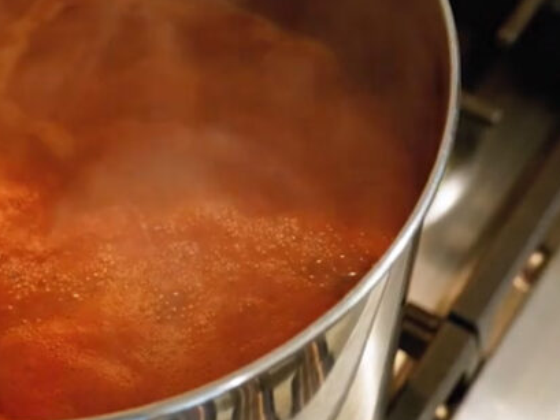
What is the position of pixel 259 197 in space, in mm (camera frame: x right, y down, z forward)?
(-11, -7, 645)

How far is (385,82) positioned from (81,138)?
176 millimetres

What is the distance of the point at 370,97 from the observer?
0.69 m

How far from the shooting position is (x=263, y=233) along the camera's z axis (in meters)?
0.61

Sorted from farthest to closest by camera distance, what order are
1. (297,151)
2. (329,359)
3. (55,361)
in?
(297,151) > (55,361) > (329,359)

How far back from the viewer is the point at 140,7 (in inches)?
29.6

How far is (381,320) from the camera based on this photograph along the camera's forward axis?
18.5 inches

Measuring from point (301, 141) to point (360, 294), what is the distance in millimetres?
283

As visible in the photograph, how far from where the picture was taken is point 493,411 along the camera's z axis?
2.02ft

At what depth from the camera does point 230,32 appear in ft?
2.44

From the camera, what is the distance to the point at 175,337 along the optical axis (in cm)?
56

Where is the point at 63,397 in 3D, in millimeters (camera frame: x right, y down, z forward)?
(-97, 84, 537)

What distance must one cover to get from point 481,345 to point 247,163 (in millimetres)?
162

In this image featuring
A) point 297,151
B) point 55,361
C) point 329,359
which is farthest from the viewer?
point 297,151

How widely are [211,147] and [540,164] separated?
0.18 meters

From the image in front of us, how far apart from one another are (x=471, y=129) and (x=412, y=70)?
0.10 m

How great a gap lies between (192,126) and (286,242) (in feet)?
0.40

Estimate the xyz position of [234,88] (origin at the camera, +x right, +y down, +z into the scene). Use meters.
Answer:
(-0.03, -0.07, 0.71)

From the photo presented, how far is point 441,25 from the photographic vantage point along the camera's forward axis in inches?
20.3

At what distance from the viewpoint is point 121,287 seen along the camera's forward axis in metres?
0.58

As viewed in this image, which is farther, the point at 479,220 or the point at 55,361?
the point at 479,220

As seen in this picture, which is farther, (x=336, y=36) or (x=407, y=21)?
(x=336, y=36)

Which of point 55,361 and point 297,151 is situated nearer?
point 55,361
